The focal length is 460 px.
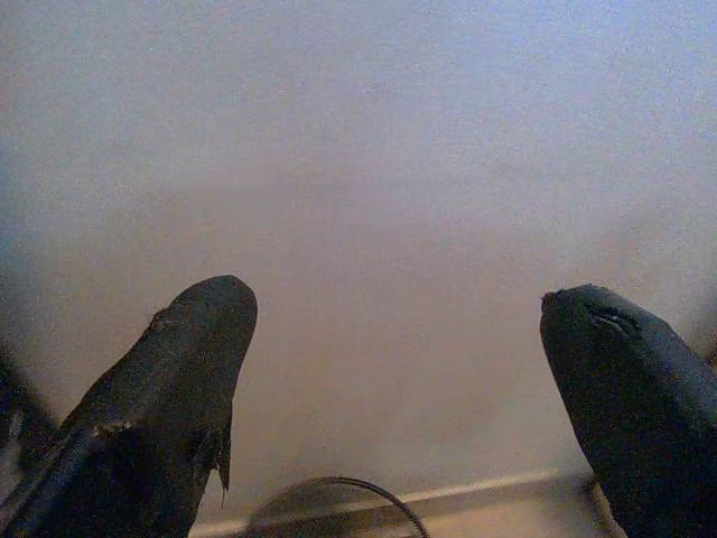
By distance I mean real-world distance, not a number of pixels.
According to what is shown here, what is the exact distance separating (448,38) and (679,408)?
25.5 cm

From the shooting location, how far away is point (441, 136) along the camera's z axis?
0.30 m

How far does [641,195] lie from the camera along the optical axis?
370 millimetres

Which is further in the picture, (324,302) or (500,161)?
(324,302)

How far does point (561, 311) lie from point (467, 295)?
0.34 m

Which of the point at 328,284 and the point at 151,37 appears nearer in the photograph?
the point at 151,37

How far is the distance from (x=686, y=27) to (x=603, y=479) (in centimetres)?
32.1

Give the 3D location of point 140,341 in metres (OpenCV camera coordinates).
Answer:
(-0.035, 0.011, 0.072)

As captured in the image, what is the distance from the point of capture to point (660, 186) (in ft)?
1.20

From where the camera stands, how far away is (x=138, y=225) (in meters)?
0.31

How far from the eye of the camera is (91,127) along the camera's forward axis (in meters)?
0.26

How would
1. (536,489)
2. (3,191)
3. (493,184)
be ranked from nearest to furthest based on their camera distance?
(3,191) < (493,184) < (536,489)

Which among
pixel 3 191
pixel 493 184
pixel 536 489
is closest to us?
pixel 3 191

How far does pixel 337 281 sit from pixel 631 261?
276 mm

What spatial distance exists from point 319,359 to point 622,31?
1.158 feet

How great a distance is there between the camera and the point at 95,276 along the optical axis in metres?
0.33

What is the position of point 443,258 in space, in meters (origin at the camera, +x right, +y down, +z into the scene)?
(0.069, -0.010, 0.385)

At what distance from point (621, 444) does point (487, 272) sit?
34.2 cm

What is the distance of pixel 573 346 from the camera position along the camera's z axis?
0.286ft

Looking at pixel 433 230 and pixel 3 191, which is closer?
pixel 3 191

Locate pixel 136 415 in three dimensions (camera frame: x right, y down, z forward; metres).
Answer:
(-0.029, 0.019, 0.059)

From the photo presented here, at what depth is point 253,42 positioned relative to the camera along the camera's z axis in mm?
246

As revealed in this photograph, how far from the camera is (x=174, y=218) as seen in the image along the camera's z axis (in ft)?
1.02
